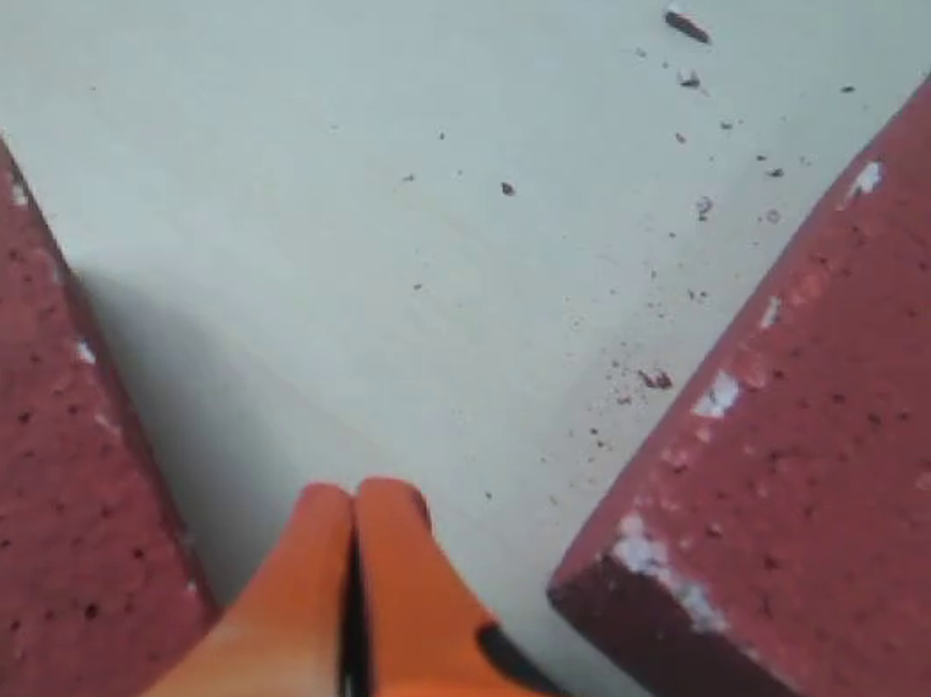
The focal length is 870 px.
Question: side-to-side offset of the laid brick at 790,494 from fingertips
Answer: 0.058 meters right.

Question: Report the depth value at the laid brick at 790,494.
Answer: 0.118 meters.

